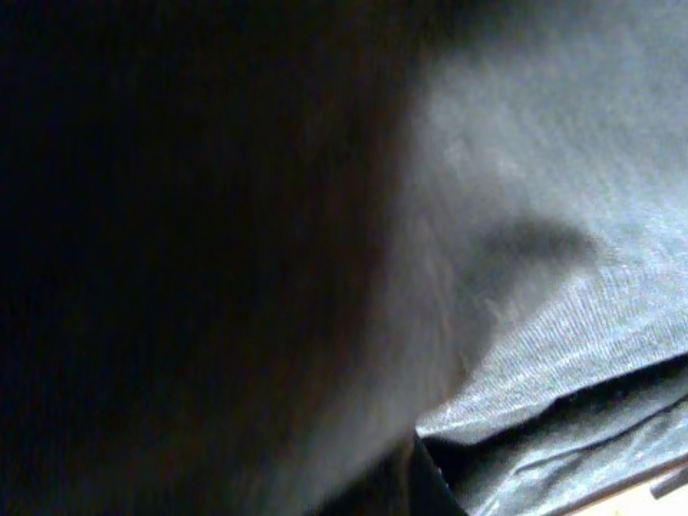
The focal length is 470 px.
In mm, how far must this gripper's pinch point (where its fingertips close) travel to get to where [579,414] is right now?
72

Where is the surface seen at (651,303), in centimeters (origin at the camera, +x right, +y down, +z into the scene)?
(7.4, 1.1, 10.7)

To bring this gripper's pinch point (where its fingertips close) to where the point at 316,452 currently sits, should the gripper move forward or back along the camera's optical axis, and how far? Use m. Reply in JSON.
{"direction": "back", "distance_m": 0.019}

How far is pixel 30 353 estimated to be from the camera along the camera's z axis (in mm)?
65

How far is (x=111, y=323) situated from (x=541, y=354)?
3.28 inches

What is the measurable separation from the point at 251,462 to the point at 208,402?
0.038ft

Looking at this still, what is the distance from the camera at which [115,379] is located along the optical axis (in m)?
0.070

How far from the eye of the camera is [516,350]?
9.6 centimetres

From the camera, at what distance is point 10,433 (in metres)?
0.065

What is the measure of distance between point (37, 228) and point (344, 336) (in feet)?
0.156

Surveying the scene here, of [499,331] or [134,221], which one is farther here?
[499,331]

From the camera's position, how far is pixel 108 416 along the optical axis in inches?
2.73

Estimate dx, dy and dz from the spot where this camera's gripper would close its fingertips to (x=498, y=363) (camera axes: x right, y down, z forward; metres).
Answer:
(0.029, -0.012, 0.001)

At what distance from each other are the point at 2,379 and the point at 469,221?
0.251 feet

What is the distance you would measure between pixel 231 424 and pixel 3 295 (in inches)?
1.42

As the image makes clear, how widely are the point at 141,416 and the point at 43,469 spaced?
14mm

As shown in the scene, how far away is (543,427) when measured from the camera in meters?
0.124

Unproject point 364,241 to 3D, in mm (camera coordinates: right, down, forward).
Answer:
(4, -3, 81)

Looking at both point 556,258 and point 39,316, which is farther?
point 556,258

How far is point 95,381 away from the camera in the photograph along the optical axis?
0.069 metres

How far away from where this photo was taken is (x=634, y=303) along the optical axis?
0.104 metres

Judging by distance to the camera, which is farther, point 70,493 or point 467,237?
point 467,237

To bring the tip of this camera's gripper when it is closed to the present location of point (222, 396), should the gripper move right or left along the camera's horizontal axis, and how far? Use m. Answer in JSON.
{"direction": "left", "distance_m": 0.023}

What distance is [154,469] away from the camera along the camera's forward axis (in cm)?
7.0

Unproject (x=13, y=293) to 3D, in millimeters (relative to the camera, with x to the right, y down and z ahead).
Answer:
(-44, 5, 63)
